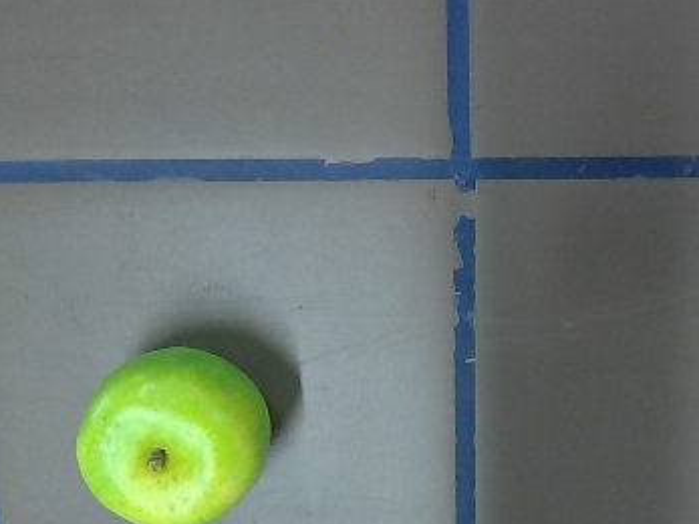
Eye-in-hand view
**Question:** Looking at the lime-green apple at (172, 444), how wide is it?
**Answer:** The lime-green apple at (172, 444): about 7.7 cm.

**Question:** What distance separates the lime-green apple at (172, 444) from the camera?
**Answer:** Depth: 39.6 cm.

